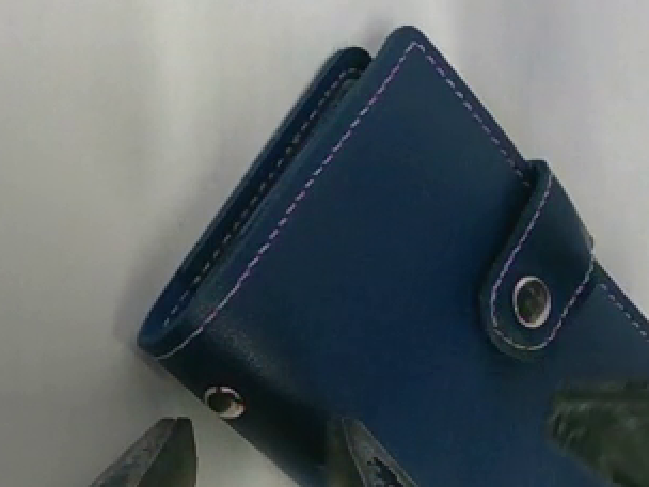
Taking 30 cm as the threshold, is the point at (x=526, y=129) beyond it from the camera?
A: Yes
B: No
B
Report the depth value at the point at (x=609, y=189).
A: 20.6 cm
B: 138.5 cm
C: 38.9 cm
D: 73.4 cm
A
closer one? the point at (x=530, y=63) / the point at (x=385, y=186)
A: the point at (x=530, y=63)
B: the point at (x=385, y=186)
B
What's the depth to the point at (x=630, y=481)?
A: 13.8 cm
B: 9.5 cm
A
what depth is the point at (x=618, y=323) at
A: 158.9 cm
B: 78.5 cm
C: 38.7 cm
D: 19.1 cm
D
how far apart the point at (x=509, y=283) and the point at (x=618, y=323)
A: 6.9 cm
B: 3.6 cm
B
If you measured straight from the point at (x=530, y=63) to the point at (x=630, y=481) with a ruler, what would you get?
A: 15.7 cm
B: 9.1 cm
B
